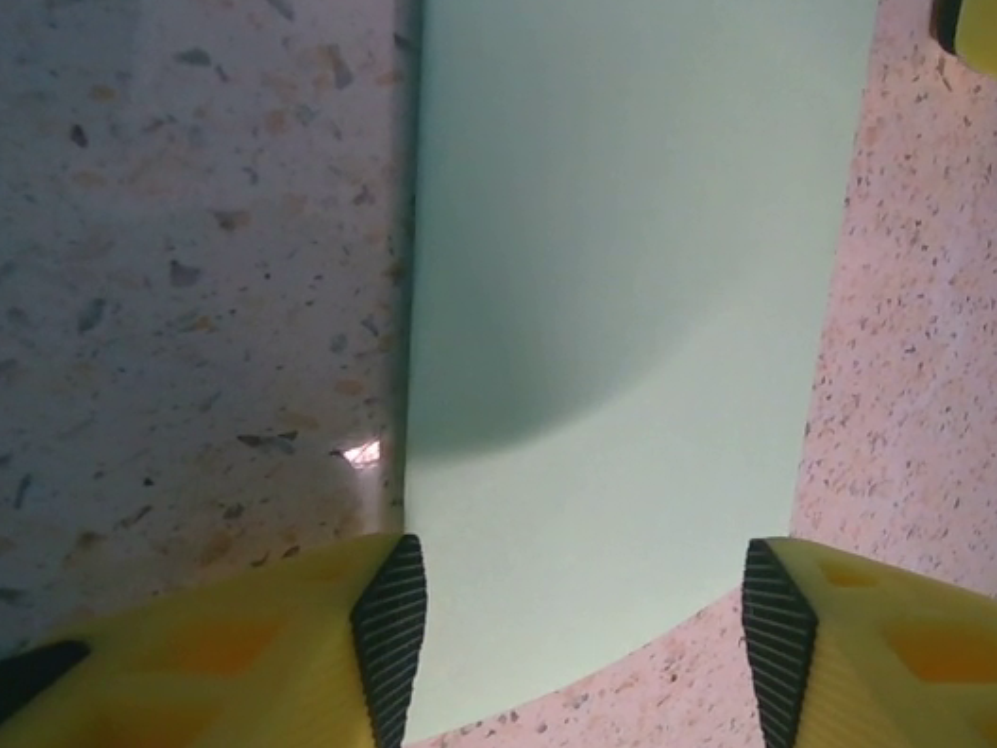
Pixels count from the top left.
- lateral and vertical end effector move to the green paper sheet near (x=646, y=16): right by 8 mm, then up by 61 mm
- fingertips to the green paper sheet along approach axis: 44 mm
